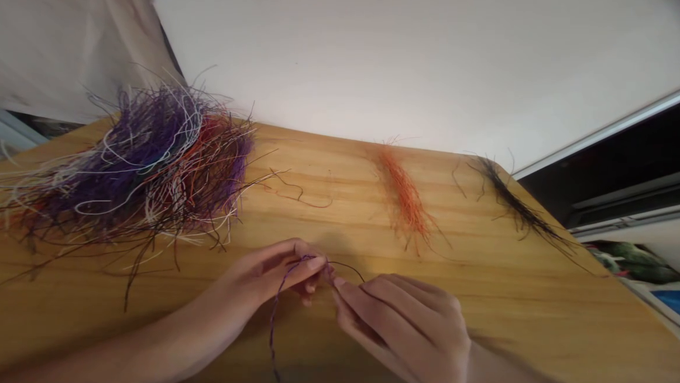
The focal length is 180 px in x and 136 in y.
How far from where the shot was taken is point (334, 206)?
28.0cm

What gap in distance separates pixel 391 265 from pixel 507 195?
1.057 ft

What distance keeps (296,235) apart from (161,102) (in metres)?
0.331

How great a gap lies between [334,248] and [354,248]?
2.7 centimetres

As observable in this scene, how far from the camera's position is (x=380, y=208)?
11.78 inches

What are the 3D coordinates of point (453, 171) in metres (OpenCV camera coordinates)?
(0.244, -0.057, 0.415)

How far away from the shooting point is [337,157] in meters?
0.368

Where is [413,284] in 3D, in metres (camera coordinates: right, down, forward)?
(0.053, 0.089, 0.139)

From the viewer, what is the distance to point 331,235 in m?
0.244

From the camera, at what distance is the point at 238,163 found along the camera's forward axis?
267 mm

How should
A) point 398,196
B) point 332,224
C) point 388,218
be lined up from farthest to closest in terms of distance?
point 398,196, point 388,218, point 332,224

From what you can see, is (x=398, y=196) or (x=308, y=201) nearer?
(x=308, y=201)

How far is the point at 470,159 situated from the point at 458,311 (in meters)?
0.456

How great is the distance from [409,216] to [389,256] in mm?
95

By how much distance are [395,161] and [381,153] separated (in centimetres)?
3.9

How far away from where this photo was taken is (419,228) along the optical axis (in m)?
0.283

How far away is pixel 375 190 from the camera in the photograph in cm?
32.8

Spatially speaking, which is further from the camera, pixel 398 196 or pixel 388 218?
pixel 398 196

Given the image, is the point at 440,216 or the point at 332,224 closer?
the point at 332,224

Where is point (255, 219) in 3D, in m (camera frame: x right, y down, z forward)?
(-0.109, 0.047, 0.231)

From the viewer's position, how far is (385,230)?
0.891ft

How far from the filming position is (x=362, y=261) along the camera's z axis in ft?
0.753

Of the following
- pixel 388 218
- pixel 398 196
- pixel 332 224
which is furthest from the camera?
pixel 398 196
